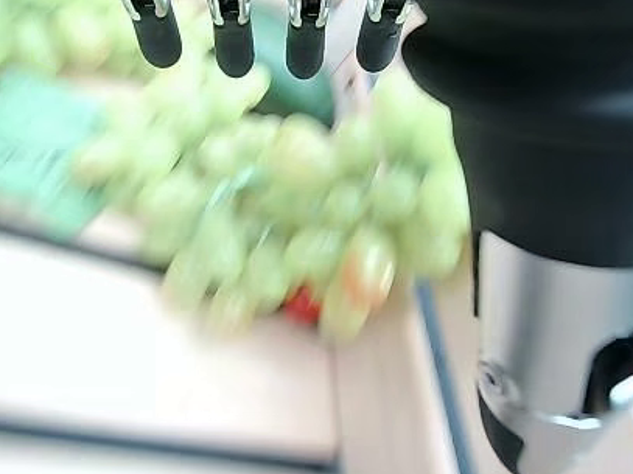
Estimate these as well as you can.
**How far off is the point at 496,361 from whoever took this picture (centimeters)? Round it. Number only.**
8

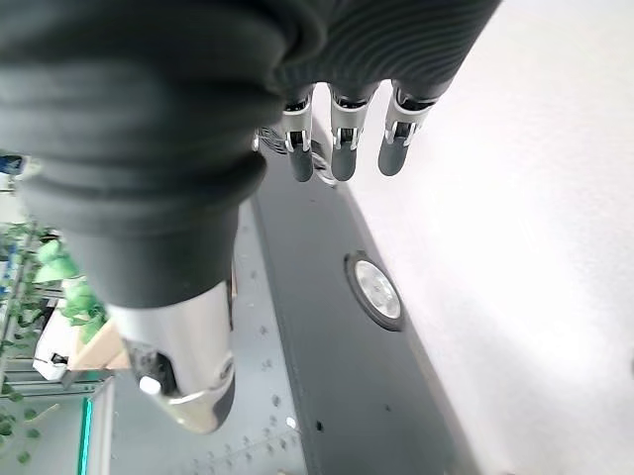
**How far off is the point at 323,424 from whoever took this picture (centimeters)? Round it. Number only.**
36

